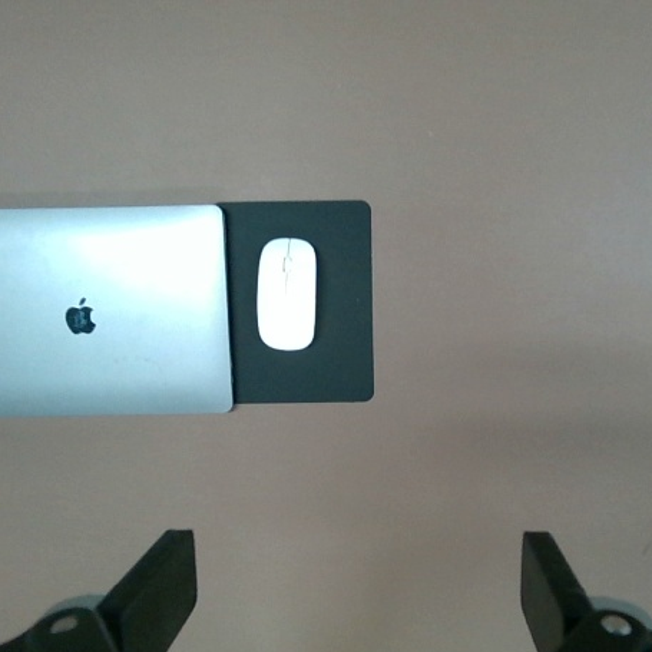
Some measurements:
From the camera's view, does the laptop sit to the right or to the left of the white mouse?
Left.
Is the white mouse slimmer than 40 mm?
No.
